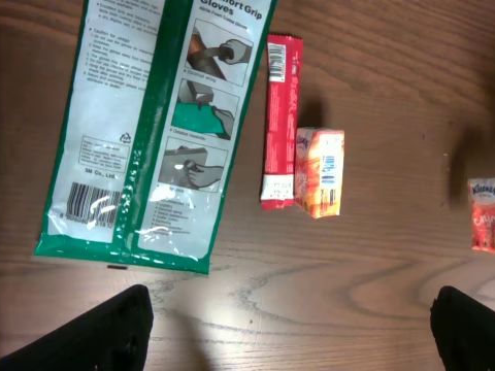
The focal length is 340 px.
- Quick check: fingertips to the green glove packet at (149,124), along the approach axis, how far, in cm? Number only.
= 18.9
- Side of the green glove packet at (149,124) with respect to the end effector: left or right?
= left
